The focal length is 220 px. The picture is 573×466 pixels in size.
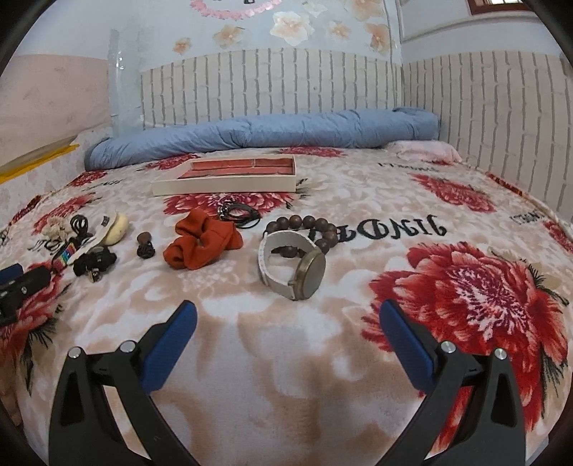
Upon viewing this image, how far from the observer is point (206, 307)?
0.17 m

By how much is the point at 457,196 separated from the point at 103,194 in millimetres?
1015

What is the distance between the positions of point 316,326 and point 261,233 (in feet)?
0.55

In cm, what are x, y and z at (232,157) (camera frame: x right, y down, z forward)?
(-16.7, -23.4, 62.8)

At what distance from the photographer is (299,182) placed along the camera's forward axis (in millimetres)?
505

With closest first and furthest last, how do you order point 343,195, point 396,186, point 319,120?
point 343,195
point 396,186
point 319,120

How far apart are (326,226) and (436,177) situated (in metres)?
0.56

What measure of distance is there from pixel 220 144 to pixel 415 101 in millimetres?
1252

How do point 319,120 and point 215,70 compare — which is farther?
point 215,70

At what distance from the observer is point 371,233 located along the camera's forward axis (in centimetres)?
28.5

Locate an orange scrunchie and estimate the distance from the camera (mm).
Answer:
(201, 242), 216 mm

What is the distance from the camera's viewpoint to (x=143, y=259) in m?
0.24

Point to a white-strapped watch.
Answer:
(292,264)

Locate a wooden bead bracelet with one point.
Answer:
(308,226)

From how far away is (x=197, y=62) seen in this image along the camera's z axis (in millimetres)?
1009

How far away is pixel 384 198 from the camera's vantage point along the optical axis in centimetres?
40.0

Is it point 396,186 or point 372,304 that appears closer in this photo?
point 372,304

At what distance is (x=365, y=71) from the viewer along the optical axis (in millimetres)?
1122

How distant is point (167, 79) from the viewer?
40.54 inches

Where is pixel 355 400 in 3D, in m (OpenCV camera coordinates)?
(0.040, 0.099, 0.100)

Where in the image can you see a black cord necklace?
(240,213)
